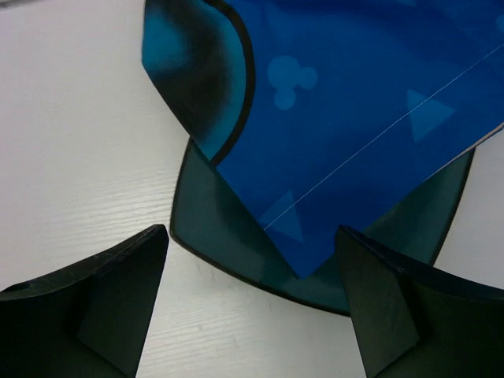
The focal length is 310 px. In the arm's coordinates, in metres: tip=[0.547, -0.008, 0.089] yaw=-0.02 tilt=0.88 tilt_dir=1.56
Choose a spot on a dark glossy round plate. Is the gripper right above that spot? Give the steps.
Dark glossy round plate: at (228, 228)
Going straight down, the gripper lands at: (251, 220)
Gap right in the image ≈ -0.017 m
Gap up in the image ≈ -0.006 m
Image right, in the arm's axes = (cos(yaw), sin(yaw)) = (cos(-0.02), sin(-0.02)) = (1.000, -0.020)
Image up, in the arm's axes = (-sin(yaw), cos(yaw)) = (0.020, 1.000)
Move = gap right × image right + gap up × image up = -0.017 × (1.000, -0.020) + (-0.006) × (0.020, 1.000) = (-0.017, -0.006) m
Goal = tip + move = (0.547, -0.008) + (-0.017, -0.006) = (0.530, -0.014) m
Length of the move = √((-0.017)² + (-0.006)²) = 0.018 m
Lined up (within 0.02 m)? 0.018 < 0.02, so yes
